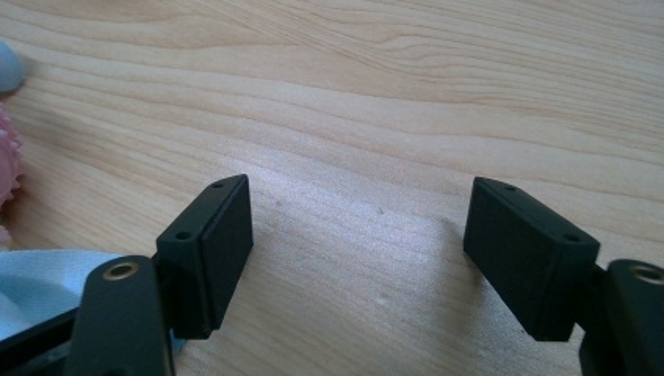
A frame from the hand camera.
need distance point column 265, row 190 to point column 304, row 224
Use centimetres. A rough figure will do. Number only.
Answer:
2
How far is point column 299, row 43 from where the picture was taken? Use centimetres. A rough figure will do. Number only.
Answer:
15
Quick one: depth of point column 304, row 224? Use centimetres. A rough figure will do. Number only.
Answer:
11
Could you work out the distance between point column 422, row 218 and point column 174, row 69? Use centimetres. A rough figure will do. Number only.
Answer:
11
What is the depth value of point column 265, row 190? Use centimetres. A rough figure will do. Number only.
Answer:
11
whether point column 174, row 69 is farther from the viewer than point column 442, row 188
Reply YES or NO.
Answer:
YES
